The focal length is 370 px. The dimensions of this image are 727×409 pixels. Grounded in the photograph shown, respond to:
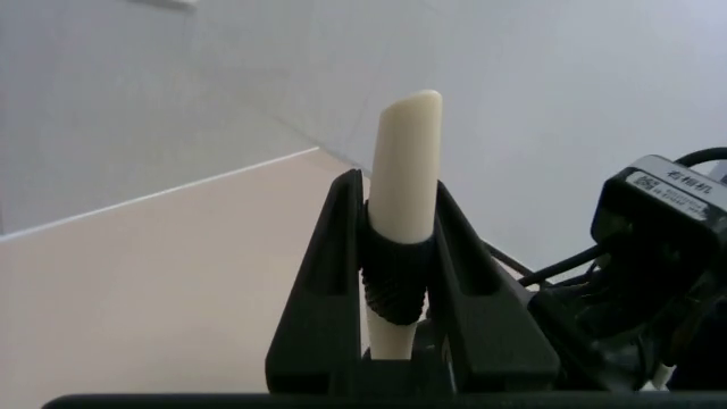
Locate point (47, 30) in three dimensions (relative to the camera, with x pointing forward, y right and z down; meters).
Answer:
(0.332, -0.283, -0.161)

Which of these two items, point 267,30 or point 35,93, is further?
point 267,30

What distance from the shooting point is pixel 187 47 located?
0.460 m

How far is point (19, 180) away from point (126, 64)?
0.164 metres

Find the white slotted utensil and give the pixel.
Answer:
[406, 159]

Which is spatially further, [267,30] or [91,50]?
[267,30]

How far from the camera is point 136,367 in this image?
1.259 ft

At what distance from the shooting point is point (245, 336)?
45.6cm

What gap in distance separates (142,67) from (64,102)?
89 millimetres

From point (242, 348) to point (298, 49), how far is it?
0.488 m

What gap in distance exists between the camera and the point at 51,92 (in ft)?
1.190

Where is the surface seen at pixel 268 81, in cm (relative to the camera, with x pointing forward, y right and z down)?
(62.6, -15.7, -21.6)

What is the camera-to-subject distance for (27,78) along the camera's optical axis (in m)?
0.341

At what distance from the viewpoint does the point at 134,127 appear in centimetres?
46.2

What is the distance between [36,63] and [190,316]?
11.74 inches

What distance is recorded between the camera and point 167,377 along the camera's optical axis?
0.387 meters

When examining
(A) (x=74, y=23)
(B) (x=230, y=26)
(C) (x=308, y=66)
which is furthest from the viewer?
(C) (x=308, y=66)

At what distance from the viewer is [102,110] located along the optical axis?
41.5 cm
